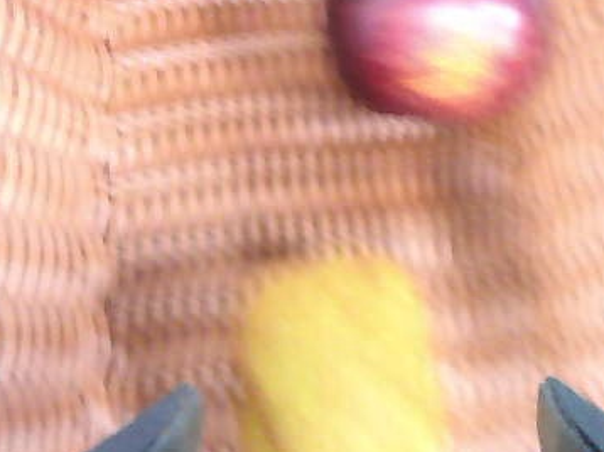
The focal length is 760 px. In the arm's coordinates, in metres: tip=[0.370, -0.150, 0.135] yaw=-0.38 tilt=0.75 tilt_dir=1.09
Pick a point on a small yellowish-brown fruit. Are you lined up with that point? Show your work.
Small yellowish-brown fruit: pixel (339, 397)
Going straight down, the gripper lands at: (353, 443)
Offset right in the picture ≈ -0.004 m
Offset up in the picture ≈ 0.009 m
Picture right, in the arm's axes = (cos(yaw), sin(yaw)) = (cos(-0.38), sin(-0.38)) = (0.929, -0.371)
Picture up, in the arm's axes = (-sin(yaw), cos(yaw)) = (0.371, 0.929)
Move = offset right · picture right + offset up · picture up = -0.004 · (0.929, -0.371) + 0.009 · (0.371, 0.929) = (0.000, 0.010) m
New position = tip + move = (0.370, -0.150) + (0.000, 0.010) = (0.370, -0.140) m
Distance to move = √(0.000² + 0.010²) = 0.010 m
Lined up (within 0.02 m)? 0.010 < 0.02, so yes
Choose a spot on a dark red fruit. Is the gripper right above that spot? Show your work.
Dark red fruit: pixel (439, 10)
Going straight down, the gripper lands at: (353, 443)
Offset right in the picture ≈ 0.020 m
Offset up in the picture ≈ 0.108 m
Picture right, in the arm's axes = (cos(yaw), sin(yaw)) = (cos(-0.38), sin(-0.38)) = (0.929, -0.371)
Picture up, in the arm's axes = (-sin(yaw), cos(yaw)) = (0.371, 0.929)
Move = offset right · picture right + offset up · picture up = 0.020 · (0.929, -0.371) + 0.108 · (0.371, 0.929) = (0.059, 0.093) m
New position = tip + move = (0.370, -0.150) + (0.059, 0.093) = (0.429, -0.057) m
Distance to move = √(0.059² + 0.093²) = 0.110 m
Lined up (within 0.02 m)? 0.110 ≥ 0.02, so no
